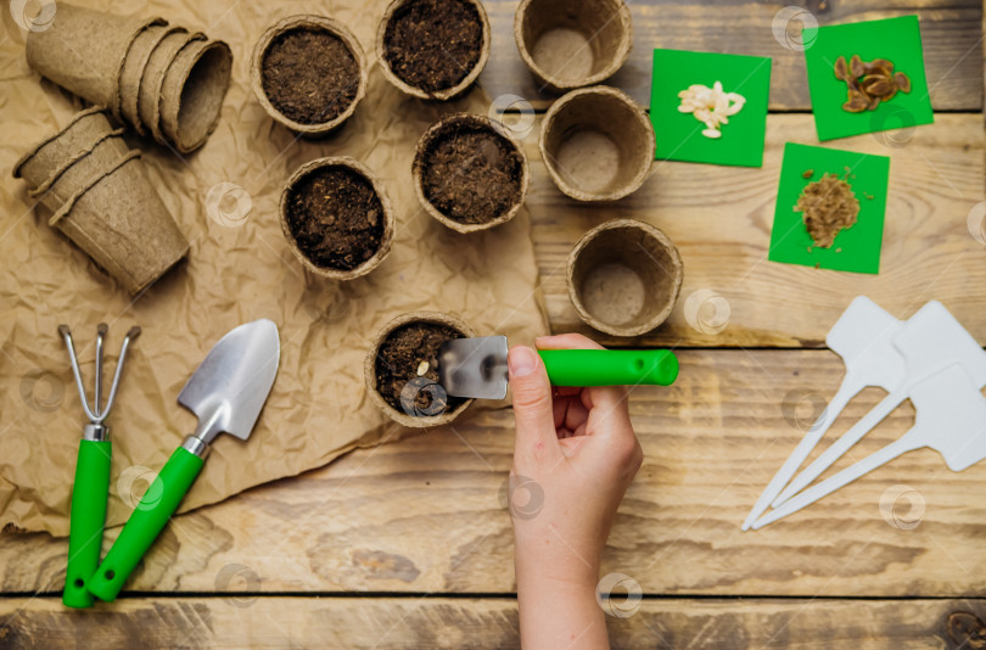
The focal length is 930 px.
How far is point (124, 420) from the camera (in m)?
0.622
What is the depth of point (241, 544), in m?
0.624
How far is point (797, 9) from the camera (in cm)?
66.0
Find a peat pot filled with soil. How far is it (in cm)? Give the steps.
Pixel: (336, 218)
Edge pixels: (312, 161), (362, 274)
Size in pixels = √((362 - 312)² + (274 - 161)²) = 124 px
Actual size ≈ 8.0 cm
Depth = focal length × actual size / size in pixels = 930 × 8.0 / 124 = 60.0 cm
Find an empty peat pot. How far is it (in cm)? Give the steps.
Pixel: (123, 225)
Edge pixels: (90, 183), (162, 274)
Size in pixels = √((162 - 90)² + (274 - 183)²) = 116 px
Actual size ≈ 7.4 cm
Depth = focal length × actual size / size in pixels = 930 × 7.4 / 116 = 59.3 cm
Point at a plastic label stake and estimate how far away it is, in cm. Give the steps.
Pixel: (862, 371)
Edge pixels: (745, 530), (886, 313)
Size in pixels = √((886 - 745)² + (530 - 313)²) = 259 px
Actual size ≈ 17.9 cm
Depth = focal length × actual size / size in pixels = 930 × 17.9 / 259 = 64.3 cm
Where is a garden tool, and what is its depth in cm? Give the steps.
Pixel: (216, 412)
Edge pixels: (99, 597), (269, 321)
Size in pixels = √((269 - 99)² + (597 - 321)²) = 324 px
Actual size ≈ 21.4 cm
Depth = focal length × actual size / size in pixels = 930 × 21.4 / 324 = 61.4 cm
